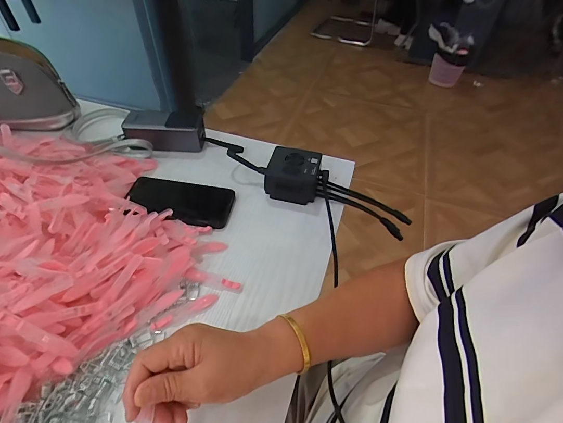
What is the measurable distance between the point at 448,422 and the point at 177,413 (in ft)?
0.669

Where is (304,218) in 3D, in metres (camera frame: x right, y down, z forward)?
(0.034, 0.010, 0.488)

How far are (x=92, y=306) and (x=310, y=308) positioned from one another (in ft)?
0.767

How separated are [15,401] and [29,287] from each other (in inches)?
4.00

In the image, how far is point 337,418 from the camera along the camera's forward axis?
1.119ft

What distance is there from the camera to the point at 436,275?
12.47 inches

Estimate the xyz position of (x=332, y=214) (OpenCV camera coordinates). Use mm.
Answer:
(78, 4, 501)

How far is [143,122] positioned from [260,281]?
350 millimetres

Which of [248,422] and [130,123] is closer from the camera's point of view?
[248,422]

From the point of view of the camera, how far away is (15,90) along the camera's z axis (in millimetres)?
540

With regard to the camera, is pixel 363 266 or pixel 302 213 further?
pixel 363 266

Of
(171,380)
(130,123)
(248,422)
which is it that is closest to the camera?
(171,380)

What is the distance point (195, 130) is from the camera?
1.810 ft

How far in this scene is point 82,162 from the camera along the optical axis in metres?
0.525

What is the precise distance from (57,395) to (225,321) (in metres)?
0.170

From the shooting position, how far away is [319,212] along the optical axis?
1.619 ft

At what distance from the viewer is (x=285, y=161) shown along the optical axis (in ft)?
1.640

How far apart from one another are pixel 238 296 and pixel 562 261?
0.306 m

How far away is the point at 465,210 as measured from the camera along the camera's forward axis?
5.734ft

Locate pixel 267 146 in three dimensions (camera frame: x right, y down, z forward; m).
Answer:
(-0.027, -0.121, 0.606)

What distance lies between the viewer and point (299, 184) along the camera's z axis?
1.589 ft

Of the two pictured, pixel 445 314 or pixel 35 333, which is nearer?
pixel 445 314

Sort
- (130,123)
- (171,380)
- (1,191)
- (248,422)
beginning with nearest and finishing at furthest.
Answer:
1. (171,380)
2. (248,422)
3. (1,191)
4. (130,123)
